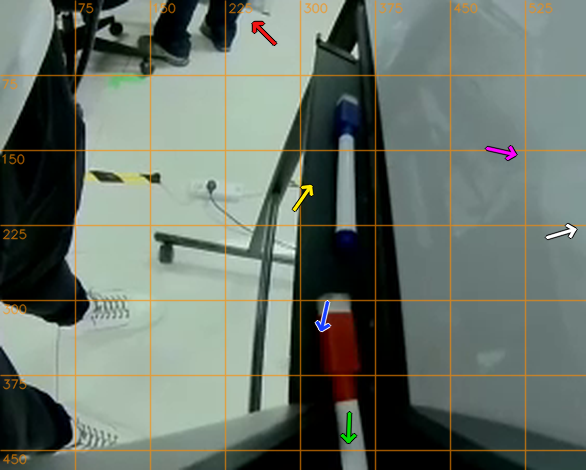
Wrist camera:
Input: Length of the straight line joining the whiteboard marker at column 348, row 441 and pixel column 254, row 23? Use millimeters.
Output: 2068 mm.
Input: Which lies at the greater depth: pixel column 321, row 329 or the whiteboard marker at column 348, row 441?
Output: Pixel column 321, row 329.
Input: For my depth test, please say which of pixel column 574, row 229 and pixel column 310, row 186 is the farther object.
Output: Pixel column 310, row 186.
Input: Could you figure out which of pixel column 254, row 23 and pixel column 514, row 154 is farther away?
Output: Pixel column 254, row 23.
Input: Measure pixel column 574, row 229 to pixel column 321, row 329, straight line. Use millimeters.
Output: 100 mm.
